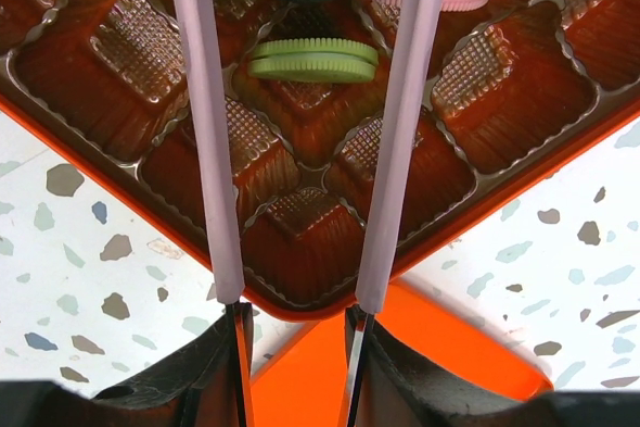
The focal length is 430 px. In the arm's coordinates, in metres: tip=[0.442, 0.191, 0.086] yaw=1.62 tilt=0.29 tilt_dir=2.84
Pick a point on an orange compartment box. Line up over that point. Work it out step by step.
Orange compartment box: at (530, 82)
Where the gripper would land: (286, 218)
Offset right in the picture ≈ 0.089 m
Offset up in the picture ≈ 0.065 m
Picture right, in the arm's axes = (cos(yaw), sin(yaw)) = (cos(1.62), sin(1.62)) = (-0.049, 0.999)
Picture up, in the arm's axes = (-sin(yaw), cos(yaw)) = (-0.999, -0.049)
Move = offset right × picture right + offset up × picture up = 0.089 × (-0.049, 0.999) + 0.065 × (-0.999, -0.049) = (-0.069, 0.086) m
New position = tip + move = (0.442, 0.191) + (-0.069, 0.086) = (0.373, 0.277) m
Distance to move = √((-0.069)² + 0.086²) = 0.110 m
Already lined up (within 0.02 m)? 0.110 ≥ 0.02, so no
